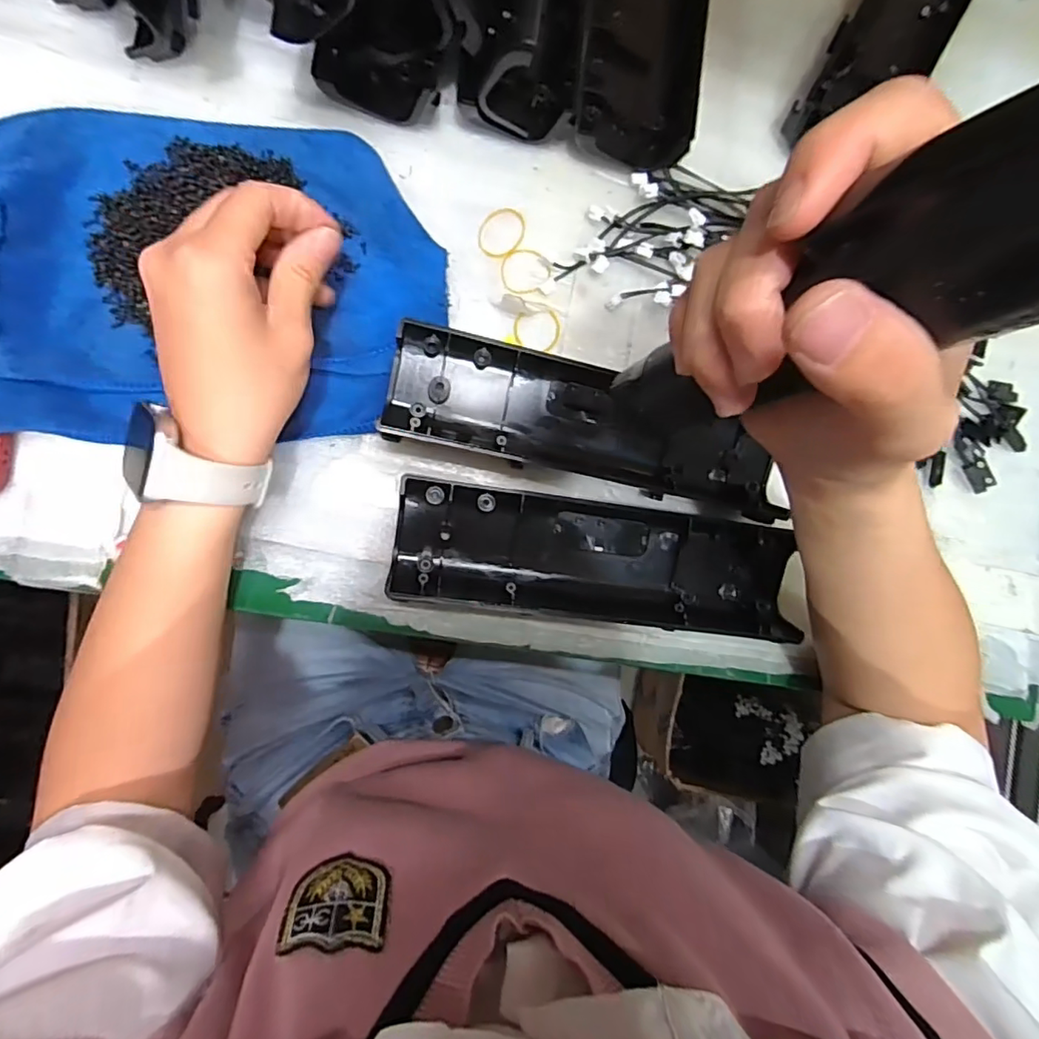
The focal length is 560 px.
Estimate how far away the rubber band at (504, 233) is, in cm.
34.2
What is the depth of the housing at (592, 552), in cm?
33.9
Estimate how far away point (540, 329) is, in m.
0.34
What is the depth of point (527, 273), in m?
0.34
